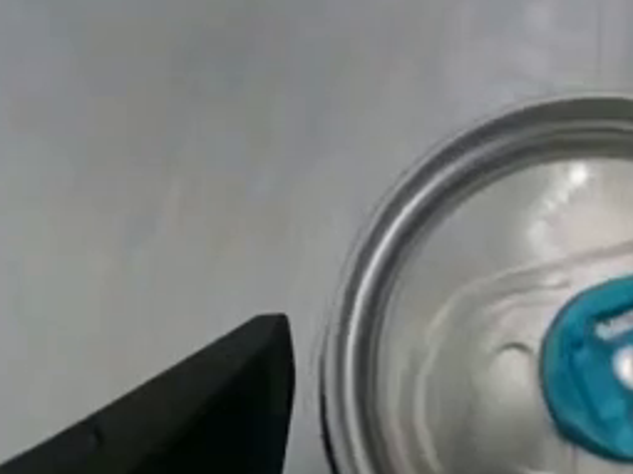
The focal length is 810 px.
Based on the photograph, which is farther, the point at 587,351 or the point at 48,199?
the point at 48,199

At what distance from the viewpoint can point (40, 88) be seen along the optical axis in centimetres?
23.4

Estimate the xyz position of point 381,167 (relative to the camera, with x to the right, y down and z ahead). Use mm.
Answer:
(18, -19, 220)

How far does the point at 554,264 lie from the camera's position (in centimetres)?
7.4

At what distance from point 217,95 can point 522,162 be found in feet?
0.54

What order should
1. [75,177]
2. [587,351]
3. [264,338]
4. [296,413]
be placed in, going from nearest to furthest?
[587,351] < [264,338] < [296,413] < [75,177]

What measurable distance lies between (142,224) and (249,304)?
3.5cm

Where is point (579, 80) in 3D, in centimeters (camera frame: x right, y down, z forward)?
(7.7, -4.6, 22.7)

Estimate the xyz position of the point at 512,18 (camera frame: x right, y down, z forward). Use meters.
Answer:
(0.059, -0.065, 0.236)

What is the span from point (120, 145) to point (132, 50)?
3.0 cm

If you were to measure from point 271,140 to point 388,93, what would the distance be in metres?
0.04

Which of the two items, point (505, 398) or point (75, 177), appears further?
point (75, 177)

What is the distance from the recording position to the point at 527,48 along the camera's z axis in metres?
0.23

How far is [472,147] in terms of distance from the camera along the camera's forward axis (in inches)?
2.95

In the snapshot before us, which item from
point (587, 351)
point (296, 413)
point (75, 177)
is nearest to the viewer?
point (587, 351)

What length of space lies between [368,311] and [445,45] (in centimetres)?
17.5

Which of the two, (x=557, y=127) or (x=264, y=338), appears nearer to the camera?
(x=557, y=127)

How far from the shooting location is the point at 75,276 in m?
0.21

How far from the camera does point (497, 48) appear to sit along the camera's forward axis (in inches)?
9.14

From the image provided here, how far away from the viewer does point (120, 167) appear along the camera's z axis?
0.22 metres

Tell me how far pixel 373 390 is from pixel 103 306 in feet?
0.49

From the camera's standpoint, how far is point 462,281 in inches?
2.94

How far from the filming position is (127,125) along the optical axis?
0.23 meters
